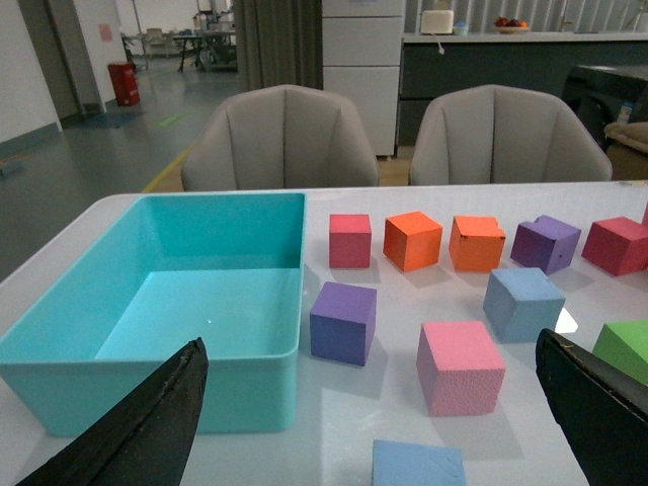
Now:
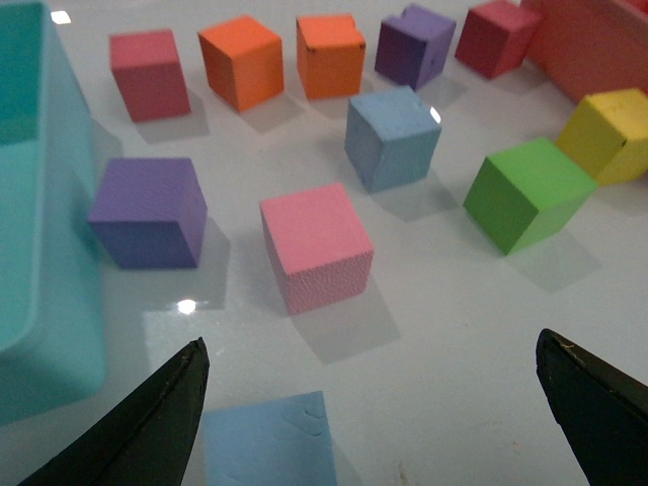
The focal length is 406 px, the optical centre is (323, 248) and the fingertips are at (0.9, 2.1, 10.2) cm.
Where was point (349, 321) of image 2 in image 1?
[479, 433]
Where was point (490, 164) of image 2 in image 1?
[608, 330]
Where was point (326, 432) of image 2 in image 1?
[462, 477]
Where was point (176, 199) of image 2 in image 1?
[366, 311]
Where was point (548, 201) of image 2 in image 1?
out of view
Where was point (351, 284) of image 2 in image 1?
[484, 398]
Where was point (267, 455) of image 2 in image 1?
[417, 478]
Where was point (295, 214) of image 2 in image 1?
[447, 334]
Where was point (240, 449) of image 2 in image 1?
[399, 468]
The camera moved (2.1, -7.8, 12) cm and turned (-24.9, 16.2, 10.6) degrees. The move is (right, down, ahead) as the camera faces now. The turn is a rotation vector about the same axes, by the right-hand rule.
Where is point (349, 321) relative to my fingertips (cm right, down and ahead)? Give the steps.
Same point in image 1: (479, 433)
Lens distortion: small
Corrected for the turn = (479, 433) rotated by (24.9, -16.2, -10.6) degrees = (361, 223)
Disparity in y = 223 - 321 = -98 px
Pixels from centre = 223 - 248 = -25 px
Depth = (focal length * move down - pixels from centre * move ahead) / disparity = (406 * (-7.8) - (-25) * 12) / (-98) = (-3166.8 - (-300)) / (-98) = -2866.8 / (-98) = 29.3 cm
Right of the camera = (x - centre x) * depth / focal length = (349 - 323) * 29.3 / 406 = 1.9 cm
Down from the camera = (y - centre y) * depth / focal length = (321 - 248) * 29.3 / 406 = 5.3 cm
From the fingertips = (right, down, depth) - fingertips = (1.9, 5.3, 29.3) - (0.9, 2.1, 10.2) = (1.0, 3.2, 19.1) cm
Between the fingers? no
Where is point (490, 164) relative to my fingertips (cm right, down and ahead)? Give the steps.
Same point in image 1: (608, 330)
Lens distortion: small
Corrected for the turn = (608, 330) rotated by (24.9, -16.2, -10.6) degrees = (460, 113)
Disparity in y = 113 - 164 = -51 px
Pixels from centre = 113 - 248 = -135 px
Depth = (focal length * move down - pixels from centre * move ahead) / disparity = (406 * (-7.8) - (-135) * 12) / (-51) = (-3166.8 - (-1620)) / (-51) = -1546.8 / (-51) = 30.3 cm
Right of the camera = (x - centre x) * depth / focal length = (490 - 323) * 30.3 / 406 = 12.5 cm
Down from the camera = (y - centre y) * depth / focal length = (164 - 248) * 30.3 / 406 = -6.3 cm
From the fingertips = (right, down, depth) - fingertips = (12.5, -6.3, 30.3) - (0.9, 2.1, 10.2) = (11.6, -8.4, 20.1) cm
Between the fingers? no
